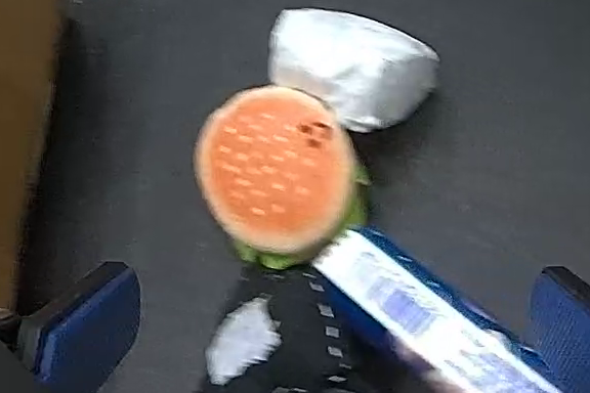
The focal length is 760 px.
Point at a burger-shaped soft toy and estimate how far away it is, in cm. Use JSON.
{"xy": [278, 175], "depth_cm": 22.5}
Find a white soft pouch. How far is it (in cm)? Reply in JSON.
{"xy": [354, 73], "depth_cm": 23.0}
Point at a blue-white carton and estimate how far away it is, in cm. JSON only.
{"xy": [436, 344], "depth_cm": 17.3}
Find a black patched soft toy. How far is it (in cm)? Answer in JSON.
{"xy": [283, 364], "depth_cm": 19.3}
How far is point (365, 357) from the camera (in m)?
0.220
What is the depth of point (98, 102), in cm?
29.1
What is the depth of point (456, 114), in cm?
25.5
